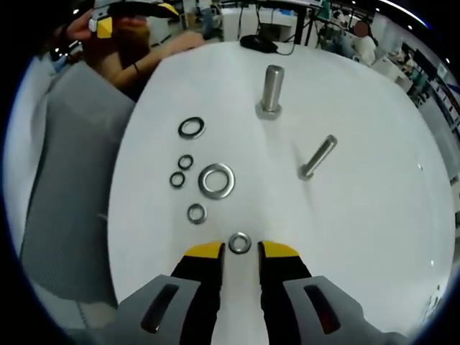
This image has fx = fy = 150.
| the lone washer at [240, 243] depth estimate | 12.4 cm |
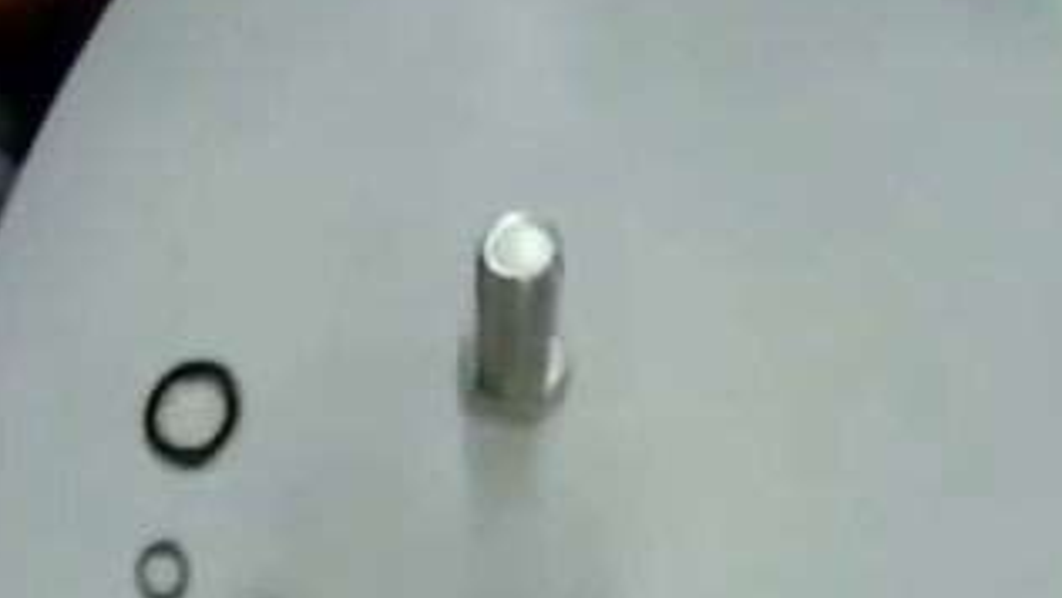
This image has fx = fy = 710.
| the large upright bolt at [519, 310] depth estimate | 16.0 cm |
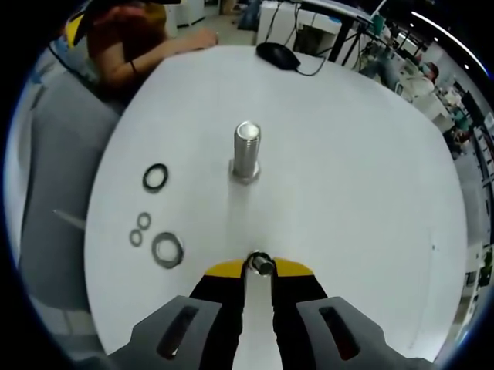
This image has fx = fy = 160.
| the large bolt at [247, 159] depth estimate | 13.1 cm |
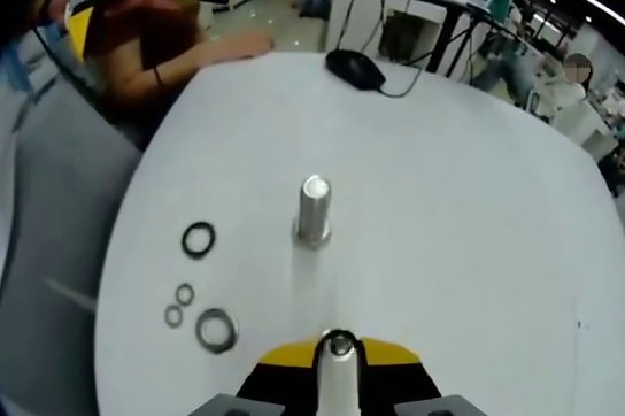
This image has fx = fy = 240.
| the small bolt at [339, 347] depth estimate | 12.3 cm |
